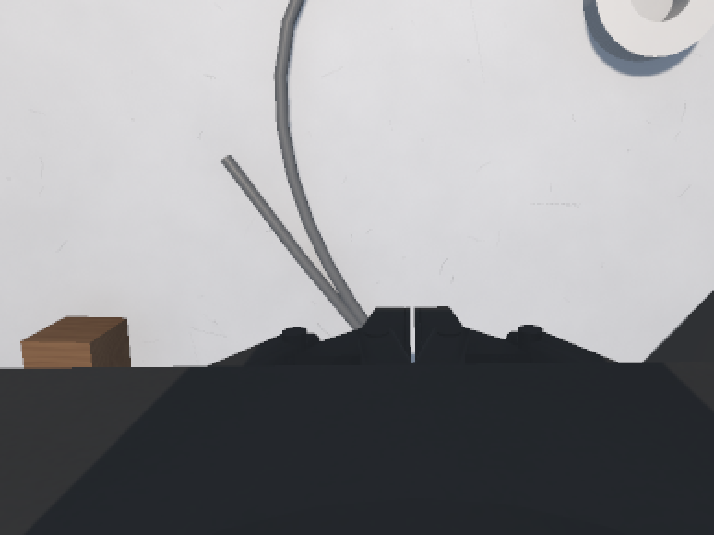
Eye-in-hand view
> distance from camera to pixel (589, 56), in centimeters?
25.3 cm.
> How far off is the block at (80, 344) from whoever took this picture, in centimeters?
28.9 cm.
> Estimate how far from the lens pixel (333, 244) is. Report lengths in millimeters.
297 mm.
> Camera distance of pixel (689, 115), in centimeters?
25.5 cm.
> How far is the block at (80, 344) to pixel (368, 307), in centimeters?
15.4 cm.
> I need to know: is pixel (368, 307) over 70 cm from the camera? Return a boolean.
False
